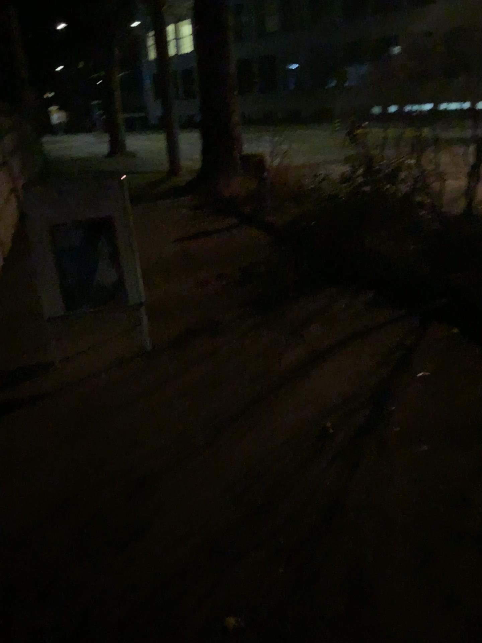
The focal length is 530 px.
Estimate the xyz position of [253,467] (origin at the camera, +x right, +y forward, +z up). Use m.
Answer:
(0.06, 2.34, -0.67)

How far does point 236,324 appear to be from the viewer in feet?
13.3

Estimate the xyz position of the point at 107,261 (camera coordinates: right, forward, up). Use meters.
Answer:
(-0.88, 3.53, 0.35)

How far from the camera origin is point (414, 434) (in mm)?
2475

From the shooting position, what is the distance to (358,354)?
11.1 ft

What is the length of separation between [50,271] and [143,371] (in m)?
0.88

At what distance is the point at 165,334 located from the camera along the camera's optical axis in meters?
3.97

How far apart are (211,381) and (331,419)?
0.82 metres

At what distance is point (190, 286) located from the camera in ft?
16.4

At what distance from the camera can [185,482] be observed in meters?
2.27

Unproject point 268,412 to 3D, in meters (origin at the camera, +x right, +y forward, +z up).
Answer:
(0.15, 2.78, -0.51)

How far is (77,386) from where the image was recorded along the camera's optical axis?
324 centimetres

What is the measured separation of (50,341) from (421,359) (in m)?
2.62

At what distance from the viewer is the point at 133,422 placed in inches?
110

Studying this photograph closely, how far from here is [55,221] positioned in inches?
135
